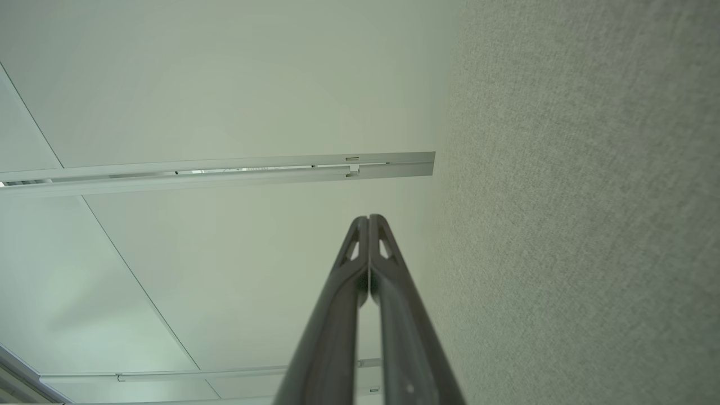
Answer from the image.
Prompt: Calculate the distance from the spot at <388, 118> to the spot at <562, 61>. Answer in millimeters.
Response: 548 mm

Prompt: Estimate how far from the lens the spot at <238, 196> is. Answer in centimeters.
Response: 77.8 cm

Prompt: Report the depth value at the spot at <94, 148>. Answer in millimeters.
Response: 696 mm

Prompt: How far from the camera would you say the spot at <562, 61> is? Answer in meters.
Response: 0.152 m

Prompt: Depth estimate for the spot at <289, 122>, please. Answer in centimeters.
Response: 68.3 cm

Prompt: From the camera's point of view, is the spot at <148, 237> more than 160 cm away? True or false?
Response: False

